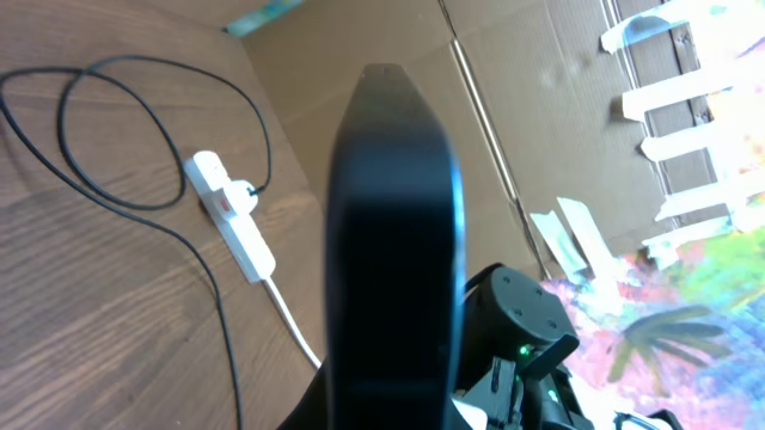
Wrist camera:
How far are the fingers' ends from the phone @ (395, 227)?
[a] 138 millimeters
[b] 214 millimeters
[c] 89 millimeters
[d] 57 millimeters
d
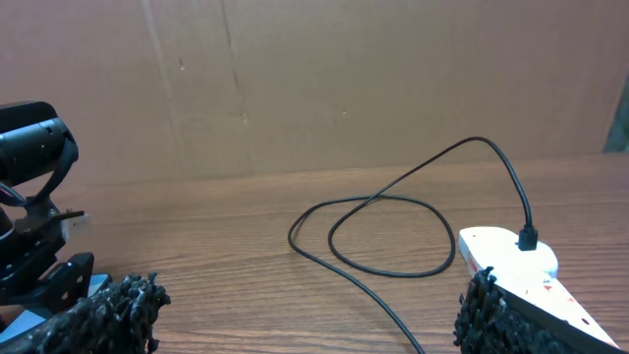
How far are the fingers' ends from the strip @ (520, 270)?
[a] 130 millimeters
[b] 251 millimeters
b
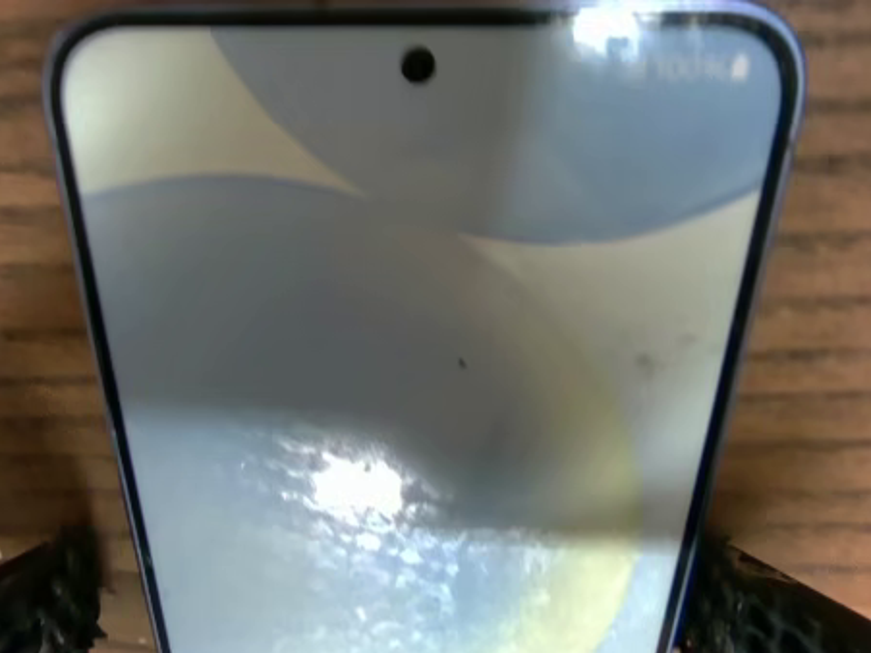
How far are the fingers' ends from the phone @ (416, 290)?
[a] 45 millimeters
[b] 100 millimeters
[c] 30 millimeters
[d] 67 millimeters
a
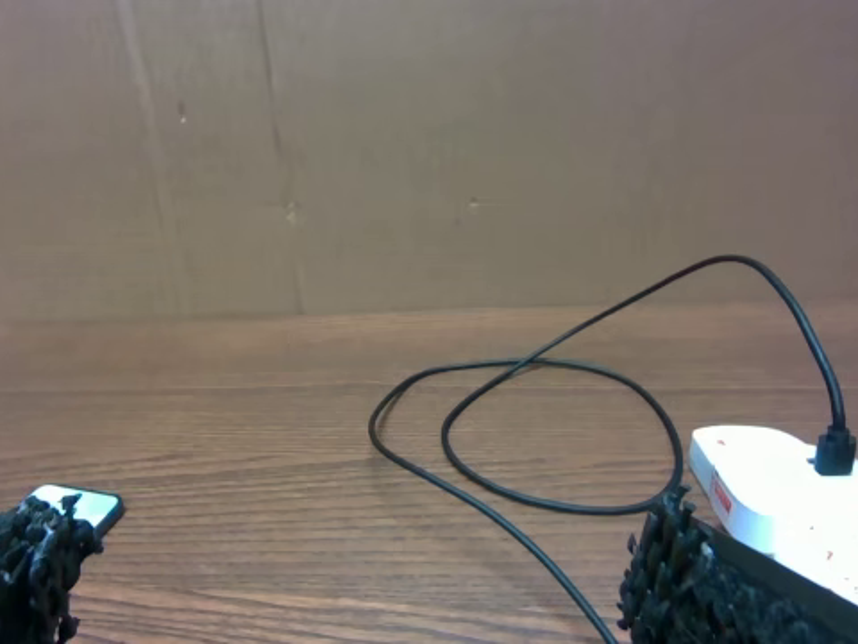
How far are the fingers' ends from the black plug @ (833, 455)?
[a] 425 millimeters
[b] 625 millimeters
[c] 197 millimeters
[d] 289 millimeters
d
